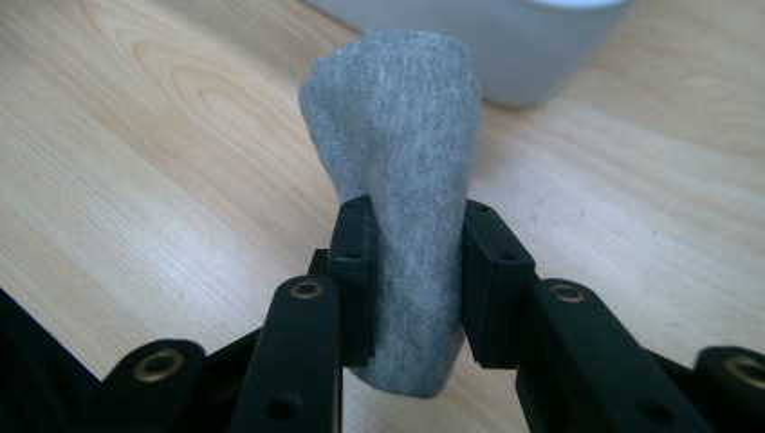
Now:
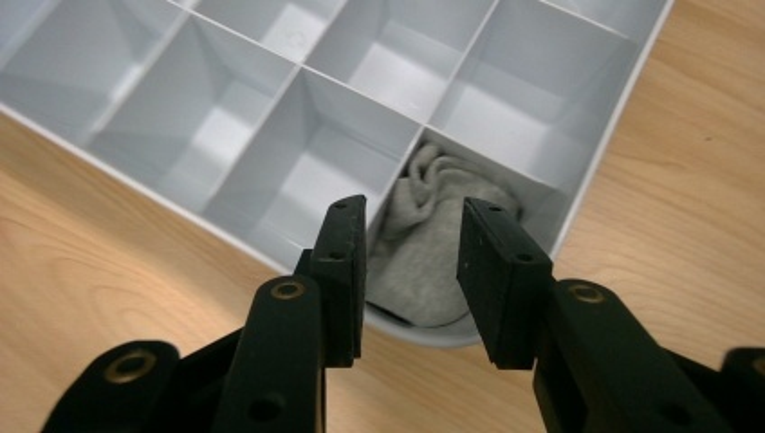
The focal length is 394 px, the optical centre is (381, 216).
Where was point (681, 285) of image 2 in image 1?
out of view
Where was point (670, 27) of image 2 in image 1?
out of view
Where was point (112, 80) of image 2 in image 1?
out of view
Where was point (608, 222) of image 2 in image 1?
[704, 28]
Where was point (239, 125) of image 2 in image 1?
out of view
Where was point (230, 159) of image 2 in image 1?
out of view
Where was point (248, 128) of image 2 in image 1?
out of view
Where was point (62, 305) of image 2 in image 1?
[145, 84]
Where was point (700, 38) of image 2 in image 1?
out of view
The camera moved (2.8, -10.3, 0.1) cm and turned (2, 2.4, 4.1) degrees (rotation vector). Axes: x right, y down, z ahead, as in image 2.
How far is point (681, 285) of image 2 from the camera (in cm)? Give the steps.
Same point in image 1: out of view, so can't triangulate
Depth by eye ≈ 19.8 cm
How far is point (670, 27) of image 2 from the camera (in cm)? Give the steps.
Same point in image 1: out of view, so can't triangulate
Depth by eye ≈ 23.1 cm
